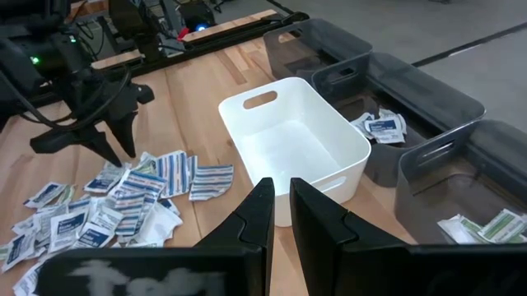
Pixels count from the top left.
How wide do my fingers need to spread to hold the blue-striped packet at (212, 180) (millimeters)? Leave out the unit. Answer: 57
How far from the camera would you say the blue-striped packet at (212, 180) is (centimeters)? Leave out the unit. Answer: 39.2
